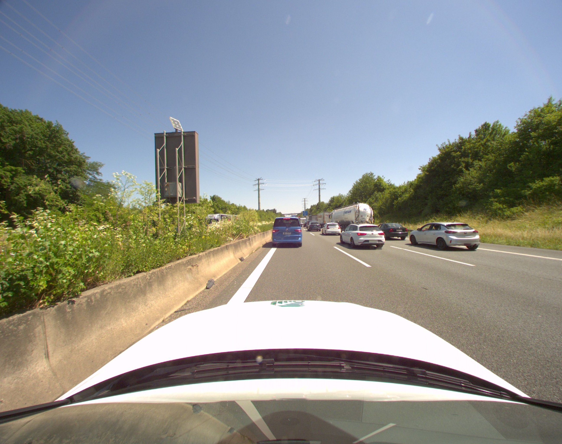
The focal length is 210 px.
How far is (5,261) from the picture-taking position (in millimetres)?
1735

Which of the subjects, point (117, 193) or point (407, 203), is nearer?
point (117, 193)

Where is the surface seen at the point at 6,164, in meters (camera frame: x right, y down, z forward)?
(-38.02, -7.63, 28.68)

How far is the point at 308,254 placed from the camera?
9852 mm

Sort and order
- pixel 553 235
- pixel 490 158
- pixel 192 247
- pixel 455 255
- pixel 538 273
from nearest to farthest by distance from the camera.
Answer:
pixel 192 247 < pixel 538 273 < pixel 455 255 < pixel 553 235 < pixel 490 158

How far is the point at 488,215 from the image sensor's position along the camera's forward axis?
815 inches

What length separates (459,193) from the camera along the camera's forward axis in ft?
84.7

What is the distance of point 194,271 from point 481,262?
371 inches

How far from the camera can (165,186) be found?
5868 millimetres

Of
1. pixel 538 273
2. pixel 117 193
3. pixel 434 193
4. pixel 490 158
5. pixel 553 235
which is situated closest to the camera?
pixel 117 193

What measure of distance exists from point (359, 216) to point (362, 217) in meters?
0.36

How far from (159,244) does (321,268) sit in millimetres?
4788

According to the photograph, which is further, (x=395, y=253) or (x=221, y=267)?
(x=395, y=253)

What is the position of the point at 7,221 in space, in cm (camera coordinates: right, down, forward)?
(-249, 0, 189)

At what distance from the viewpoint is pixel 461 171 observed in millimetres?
26803

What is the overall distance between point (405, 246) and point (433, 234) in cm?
158

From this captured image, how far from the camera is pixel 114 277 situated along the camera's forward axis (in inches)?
112

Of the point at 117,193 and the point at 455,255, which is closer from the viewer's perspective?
the point at 117,193

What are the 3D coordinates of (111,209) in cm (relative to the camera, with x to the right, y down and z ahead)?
(-310, -21, 376)

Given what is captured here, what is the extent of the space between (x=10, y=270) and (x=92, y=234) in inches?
33.4

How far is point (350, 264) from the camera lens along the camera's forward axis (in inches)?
295

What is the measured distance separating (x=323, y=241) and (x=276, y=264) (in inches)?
374

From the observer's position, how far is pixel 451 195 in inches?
1064
